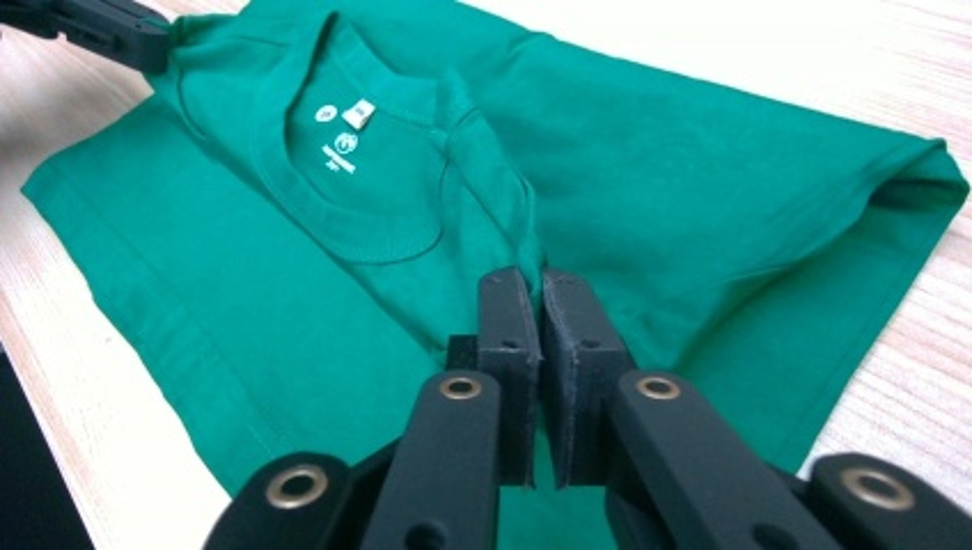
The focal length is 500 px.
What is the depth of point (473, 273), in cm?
17.2
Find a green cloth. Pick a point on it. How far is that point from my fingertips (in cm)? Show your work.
Where the fingertips would meet: at (524, 303), depth ≈ 11.2 cm
Green cloth: at (285, 239), depth ≈ 21.2 cm
Forward = object depth - fingertip depth = 21.2 - 11.2 = 10.0 cm
Right of the fingertips ≈ -9.4 cm
Down from the fingertips ≈ -2.1 cm
Straight-line distance = sqrt(forward^2 + right^2 + down^2) = sqrt(10.0^2 + (-9.4)^2 + (-2.1)^2) = 13.9 cm
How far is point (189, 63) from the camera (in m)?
0.251
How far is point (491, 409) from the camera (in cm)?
6.7
